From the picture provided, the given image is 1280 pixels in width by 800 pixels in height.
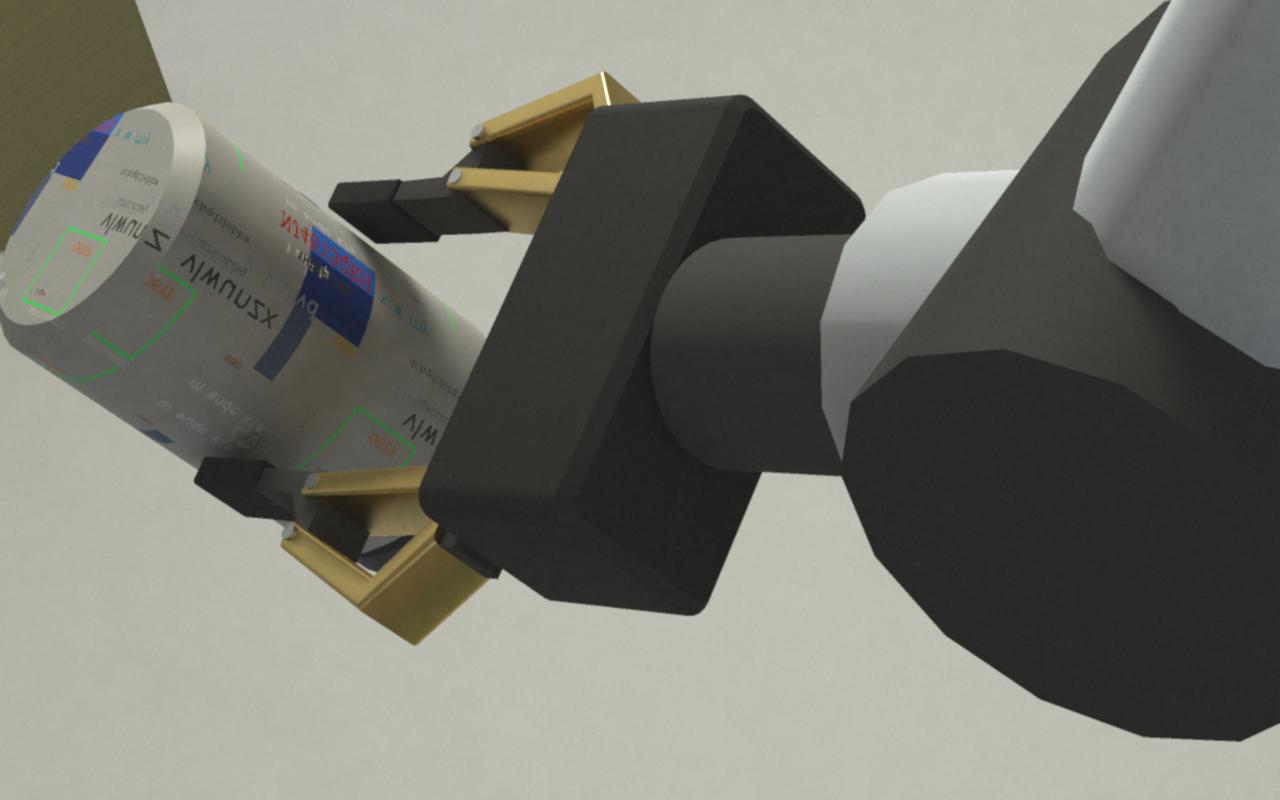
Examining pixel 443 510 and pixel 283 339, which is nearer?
pixel 443 510

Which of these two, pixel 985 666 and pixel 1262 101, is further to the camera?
pixel 985 666

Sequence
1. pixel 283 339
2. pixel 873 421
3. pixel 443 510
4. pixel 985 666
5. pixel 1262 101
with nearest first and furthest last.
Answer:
1. pixel 1262 101
2. pixel 873 421
3. pixel 443 510
4. pixel 283 339
5. pixel 985 666

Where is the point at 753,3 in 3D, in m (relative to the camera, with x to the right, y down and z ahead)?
(0.118, -0.412, 2.984)

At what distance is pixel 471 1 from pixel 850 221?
7.834 feet

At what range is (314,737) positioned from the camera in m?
2.38

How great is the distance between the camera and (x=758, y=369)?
64.9cm

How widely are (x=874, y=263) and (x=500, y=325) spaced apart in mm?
133

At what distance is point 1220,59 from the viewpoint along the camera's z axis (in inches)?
19.71

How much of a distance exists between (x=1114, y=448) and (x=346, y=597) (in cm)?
25.7

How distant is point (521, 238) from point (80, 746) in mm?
679

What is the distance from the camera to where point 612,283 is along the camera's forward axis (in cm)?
69.2

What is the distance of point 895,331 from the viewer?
601 millimetres

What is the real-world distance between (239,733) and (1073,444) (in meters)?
1.93

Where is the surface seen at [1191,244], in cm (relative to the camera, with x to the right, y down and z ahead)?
(10.0, -2.8, 52.2)

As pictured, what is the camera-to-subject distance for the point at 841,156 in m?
2.79

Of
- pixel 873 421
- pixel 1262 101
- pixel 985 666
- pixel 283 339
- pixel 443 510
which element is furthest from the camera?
pixel 985 666

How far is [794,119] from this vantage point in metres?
2.84

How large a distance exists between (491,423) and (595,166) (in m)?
0.07

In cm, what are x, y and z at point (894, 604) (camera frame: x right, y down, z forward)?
(21.1, 17.0, 238.0)

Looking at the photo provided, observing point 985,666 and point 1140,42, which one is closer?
point 1140,42

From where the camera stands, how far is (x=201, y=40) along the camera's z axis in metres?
3.10

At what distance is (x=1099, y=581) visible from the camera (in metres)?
0.56
